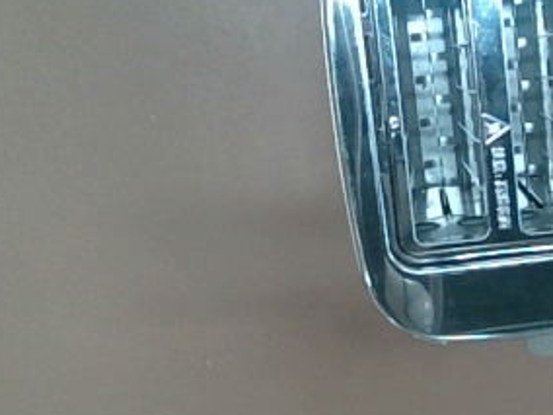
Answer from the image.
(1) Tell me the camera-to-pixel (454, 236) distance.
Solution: It's roughly 36.9 cm from the lens.
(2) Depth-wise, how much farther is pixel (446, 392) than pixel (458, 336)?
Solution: Estimated 20.0 cm.
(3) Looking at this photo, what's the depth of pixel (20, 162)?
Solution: About 58.8 cm from the camera.
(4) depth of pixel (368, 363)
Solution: The depth is 57.7 cm.
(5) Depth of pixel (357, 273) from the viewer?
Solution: Somewhere near 56.5 cm.
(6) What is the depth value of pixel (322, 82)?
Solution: 54.1 cm.
